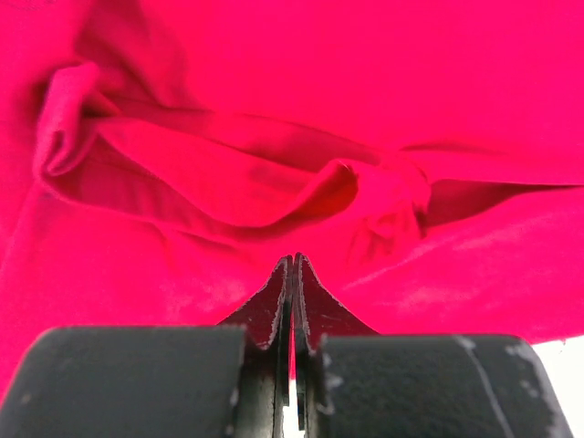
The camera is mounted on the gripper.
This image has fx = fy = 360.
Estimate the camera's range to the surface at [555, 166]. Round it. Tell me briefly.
17 cm from the camera.

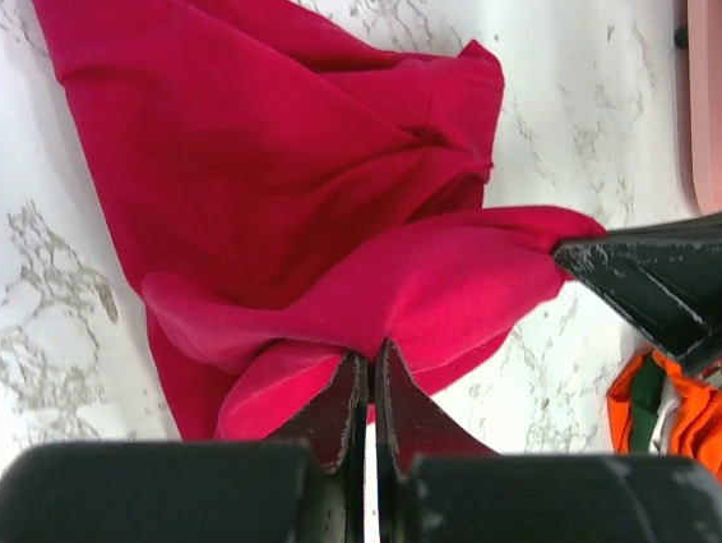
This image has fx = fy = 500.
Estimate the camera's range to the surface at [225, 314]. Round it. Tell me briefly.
19 cm from the camera.

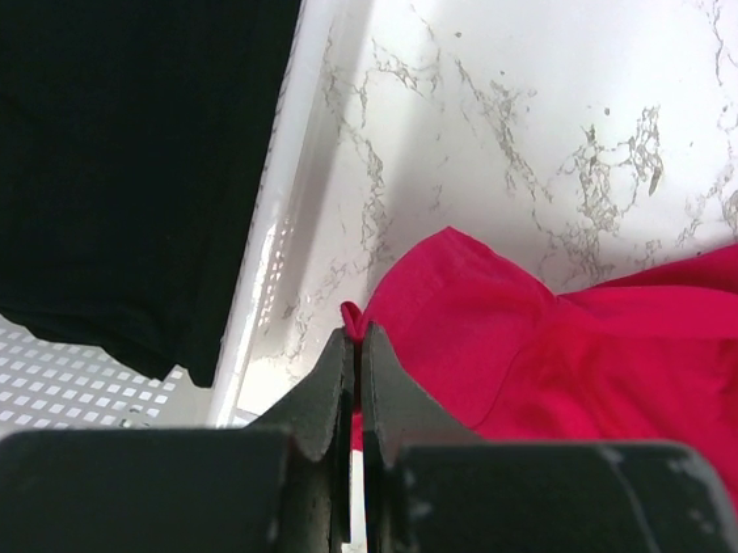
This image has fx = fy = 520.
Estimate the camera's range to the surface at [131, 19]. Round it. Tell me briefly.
31 cm from the camera.

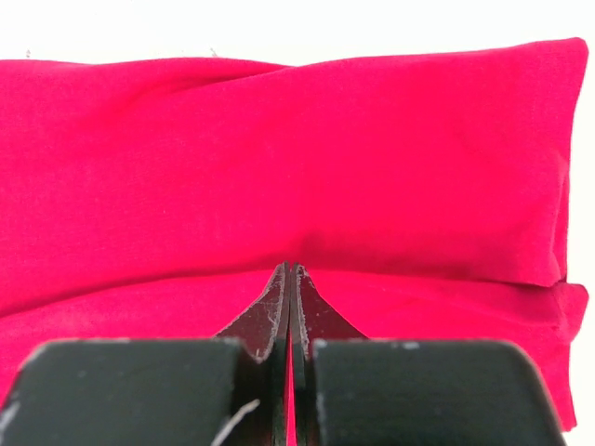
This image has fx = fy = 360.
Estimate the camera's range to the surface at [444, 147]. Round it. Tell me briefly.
18 cm from the camera.

